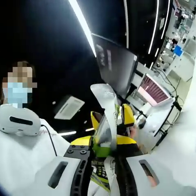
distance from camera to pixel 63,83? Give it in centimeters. 222.0 cm
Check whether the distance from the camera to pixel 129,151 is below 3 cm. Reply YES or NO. NO
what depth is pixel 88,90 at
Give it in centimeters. 305.9 cm
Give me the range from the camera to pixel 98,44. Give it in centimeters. 50.2 cm
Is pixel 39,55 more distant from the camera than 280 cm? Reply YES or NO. NO
